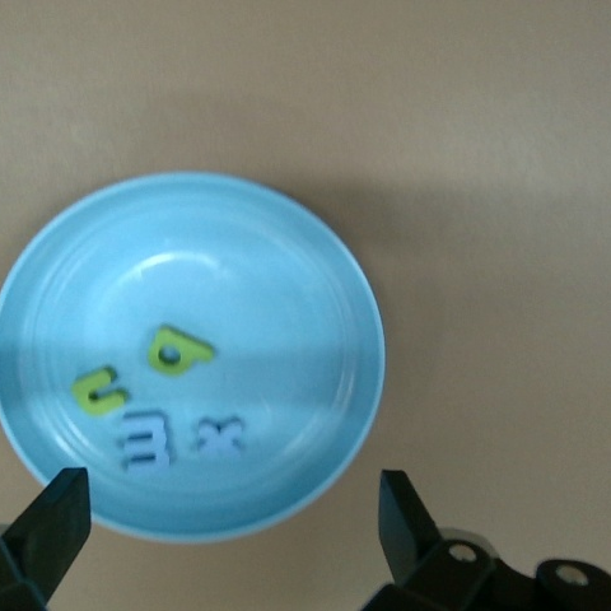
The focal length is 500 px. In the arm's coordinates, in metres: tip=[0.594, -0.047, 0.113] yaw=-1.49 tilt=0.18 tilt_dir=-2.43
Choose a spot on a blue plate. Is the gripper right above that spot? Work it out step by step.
Blue plate: at (185, 243)
Going straight down, the gripper lands at: (224, 376)
Gap right in the image ≈ -0.017 m
Gap up in the image ≈ 0.075 m
Image right, in the arm's axes = (cos(yaw), sin(yaw)) = (cos(-1.49), sin(-1.49)) = (0.081, -0.997)
Image up, in the arm's axes = (-sin(yaw), cos(yaw)) = (0.997, 0.081)
Move = gap right * image right + gap up * image up = -0.017 * (0.081, -0.997) + 0.075 * (0.997, 0.081) = (0.073, 0.023) m
Target = tip + move = (0.594, -0.047) + (0.073, 0.023) = (0.667, -0.024) m
Length of the move = sqrt(0.073^2 + 0.023^2) = 0.077 m
Lined up (within 0.02 m)? 0.077 >= 0.02, so no
